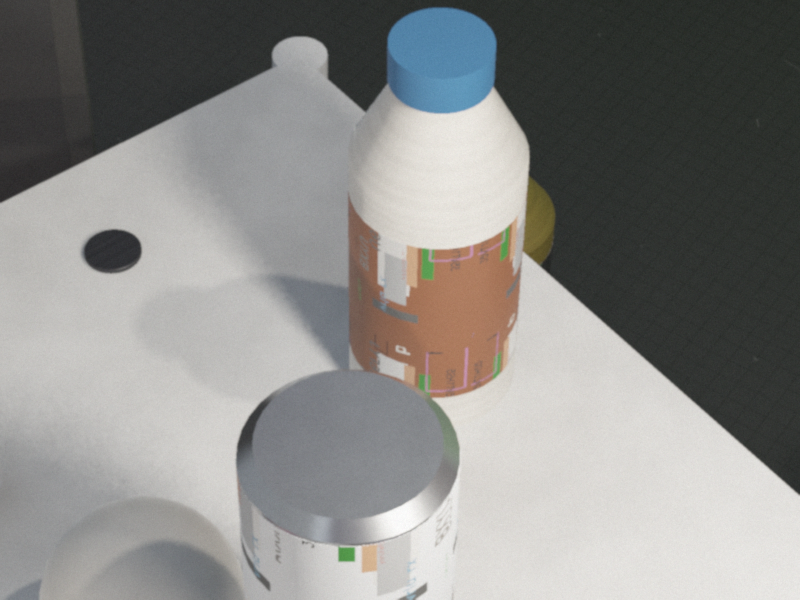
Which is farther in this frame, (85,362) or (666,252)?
(666,252)

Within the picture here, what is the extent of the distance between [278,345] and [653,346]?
1.549ft

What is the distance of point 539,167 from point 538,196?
0.577 feet

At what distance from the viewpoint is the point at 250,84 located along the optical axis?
819 mm

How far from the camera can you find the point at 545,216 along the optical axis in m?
1.090

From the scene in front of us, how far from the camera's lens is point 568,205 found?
1244mm

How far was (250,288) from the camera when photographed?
750 mm

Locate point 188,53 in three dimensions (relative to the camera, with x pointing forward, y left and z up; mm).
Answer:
(1326, 123, 144)

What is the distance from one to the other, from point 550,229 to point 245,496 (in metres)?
0.578

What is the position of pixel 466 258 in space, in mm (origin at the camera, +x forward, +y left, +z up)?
(656, -19, 12)

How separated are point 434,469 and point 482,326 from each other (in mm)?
157

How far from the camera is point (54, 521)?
68.4cm

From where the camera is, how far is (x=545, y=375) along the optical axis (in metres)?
0.726

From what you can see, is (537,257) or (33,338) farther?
(537,257)

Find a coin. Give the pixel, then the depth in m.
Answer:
(113, 251), 0.758 m

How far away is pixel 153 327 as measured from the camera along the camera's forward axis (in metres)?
0.738

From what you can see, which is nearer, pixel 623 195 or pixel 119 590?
pixel 119 590

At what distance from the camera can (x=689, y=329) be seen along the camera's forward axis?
1.182 m
